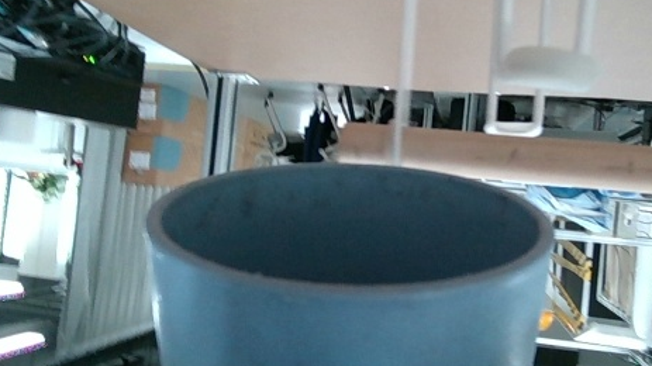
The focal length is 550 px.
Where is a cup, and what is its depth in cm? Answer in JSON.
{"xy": [348, 308], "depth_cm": 7.8}
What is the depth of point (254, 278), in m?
0.080
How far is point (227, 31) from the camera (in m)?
0.649
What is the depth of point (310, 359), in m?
0.080
